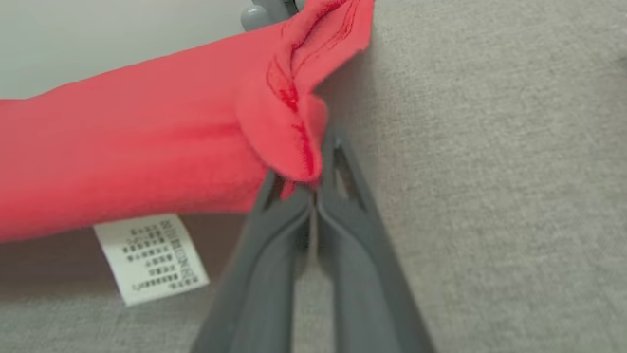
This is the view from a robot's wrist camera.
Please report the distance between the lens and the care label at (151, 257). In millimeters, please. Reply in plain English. Looking through the camera, the care label at (151, 257) is about 130 mm away.
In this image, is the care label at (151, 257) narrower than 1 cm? No.
